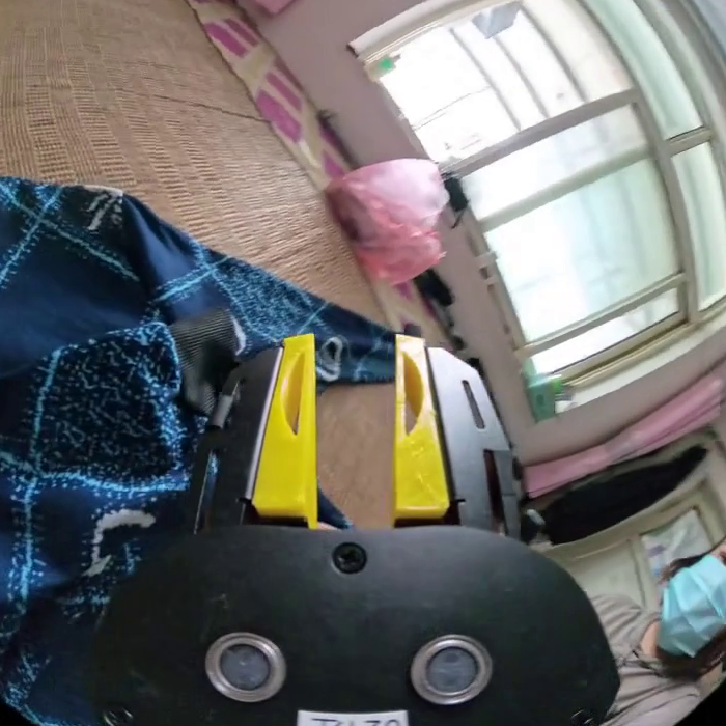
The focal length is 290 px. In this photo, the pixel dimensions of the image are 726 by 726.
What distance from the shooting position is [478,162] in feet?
3.556

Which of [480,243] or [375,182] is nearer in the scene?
[375,182]

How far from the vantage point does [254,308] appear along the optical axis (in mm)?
318

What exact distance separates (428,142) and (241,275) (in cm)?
127.1

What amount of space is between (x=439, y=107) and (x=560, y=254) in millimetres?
963

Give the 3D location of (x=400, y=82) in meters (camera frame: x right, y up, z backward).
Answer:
(0.181, 1.261, -0.934)

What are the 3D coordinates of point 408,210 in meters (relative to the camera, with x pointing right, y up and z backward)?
(0.120, 0.397, -0.692)

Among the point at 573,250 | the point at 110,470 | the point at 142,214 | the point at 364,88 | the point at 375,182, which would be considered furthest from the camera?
the point at 573,250

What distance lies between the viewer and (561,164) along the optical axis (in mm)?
1017

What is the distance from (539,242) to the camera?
126.5 centimetres

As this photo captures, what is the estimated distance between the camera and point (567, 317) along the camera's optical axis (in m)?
1.446

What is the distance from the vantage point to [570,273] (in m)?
1.312

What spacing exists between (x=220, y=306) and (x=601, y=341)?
6.721ft

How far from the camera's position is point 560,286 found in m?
1.362

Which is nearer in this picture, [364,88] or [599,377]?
[364,88]

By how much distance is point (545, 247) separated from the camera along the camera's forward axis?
4.178 ft

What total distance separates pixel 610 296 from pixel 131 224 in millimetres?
2023

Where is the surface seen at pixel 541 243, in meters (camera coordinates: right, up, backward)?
(0.932, 0.599, -1.265)

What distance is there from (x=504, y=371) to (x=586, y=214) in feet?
3.215

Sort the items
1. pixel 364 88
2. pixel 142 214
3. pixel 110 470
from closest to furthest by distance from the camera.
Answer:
pixel 110 470, pixel 142 214, pixel 364 88

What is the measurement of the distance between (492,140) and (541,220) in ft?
1.542

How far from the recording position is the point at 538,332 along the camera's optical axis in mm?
1522

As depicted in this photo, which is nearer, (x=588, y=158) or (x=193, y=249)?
(x=193, y=249)
